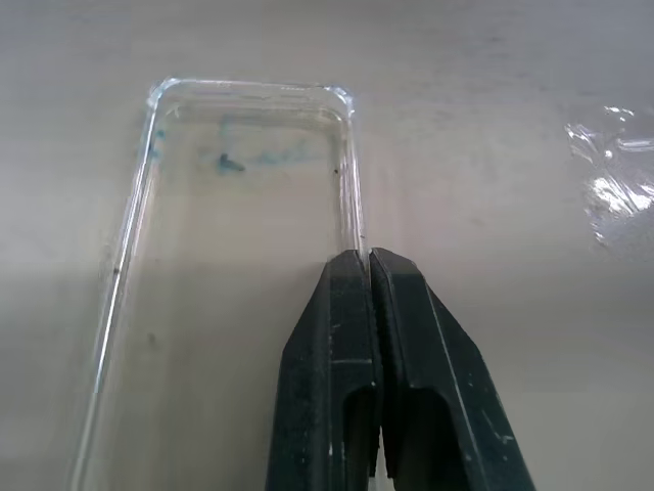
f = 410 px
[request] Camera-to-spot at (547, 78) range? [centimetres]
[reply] I'd estimate 14.1 centimeters.
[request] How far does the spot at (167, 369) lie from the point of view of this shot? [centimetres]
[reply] It's 8.9 centimeters away.
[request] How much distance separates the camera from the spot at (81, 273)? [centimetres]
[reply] Roughly 9.6 centimeters.
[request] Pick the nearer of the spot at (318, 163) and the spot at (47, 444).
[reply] That would be the spot at (47, 444).
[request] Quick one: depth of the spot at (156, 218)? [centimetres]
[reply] It's 10.5 centimeters away.
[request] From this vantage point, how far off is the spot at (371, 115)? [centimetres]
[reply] Its depth is about 12.5 centimeters.
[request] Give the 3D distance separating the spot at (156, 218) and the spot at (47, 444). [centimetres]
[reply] Somewhere around 5.5 centimeters.
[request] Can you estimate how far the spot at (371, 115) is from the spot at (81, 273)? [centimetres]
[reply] The distance is about 9.2 centimeters.
